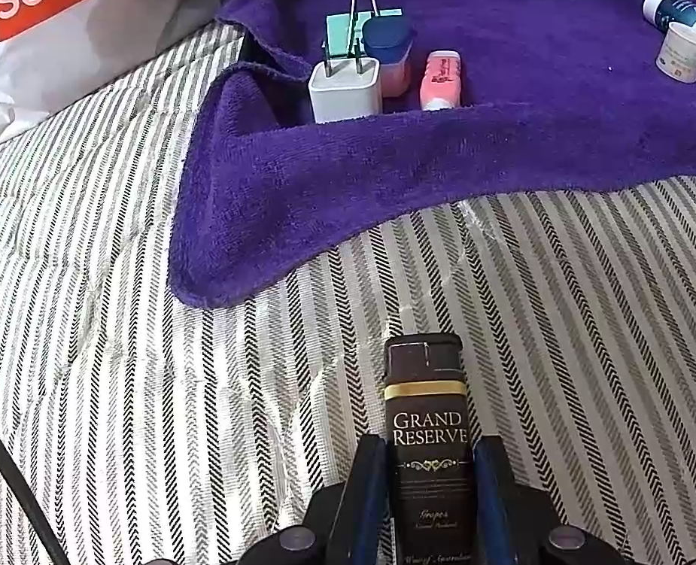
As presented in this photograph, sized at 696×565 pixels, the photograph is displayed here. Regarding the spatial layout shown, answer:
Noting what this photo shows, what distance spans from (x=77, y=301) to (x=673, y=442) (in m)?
0.23

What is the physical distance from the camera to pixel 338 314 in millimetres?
150

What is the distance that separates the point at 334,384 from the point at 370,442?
3.0 cm

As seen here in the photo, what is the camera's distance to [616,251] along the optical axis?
5.87 inches

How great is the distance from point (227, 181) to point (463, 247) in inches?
3.30

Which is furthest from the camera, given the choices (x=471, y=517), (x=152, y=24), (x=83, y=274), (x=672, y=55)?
(x=152, y=24)

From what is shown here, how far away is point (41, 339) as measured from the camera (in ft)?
0.54

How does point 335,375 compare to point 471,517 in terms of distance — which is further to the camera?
point 335,375

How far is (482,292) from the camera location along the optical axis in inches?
5.80

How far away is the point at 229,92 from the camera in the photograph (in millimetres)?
169

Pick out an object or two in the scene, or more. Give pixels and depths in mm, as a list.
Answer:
- white charger [343, 89]: 169 mm
- binder clip [355, 14]: 225 mm
- purple towel [512, 129]: 146 mm
- blue-lidded pot [388, 41]: 181 mm

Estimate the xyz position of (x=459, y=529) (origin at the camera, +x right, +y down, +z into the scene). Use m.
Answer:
(0.025, 0.060, 0.098)

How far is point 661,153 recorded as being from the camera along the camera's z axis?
15.2cm

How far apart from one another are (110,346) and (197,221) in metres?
0.06

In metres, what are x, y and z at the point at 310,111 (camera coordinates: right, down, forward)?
(-0.020, -0.080, 0.207)

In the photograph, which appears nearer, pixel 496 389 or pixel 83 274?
pixel 496 389

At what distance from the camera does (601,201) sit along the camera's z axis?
163mm

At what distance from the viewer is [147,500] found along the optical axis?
12.3 centimetres
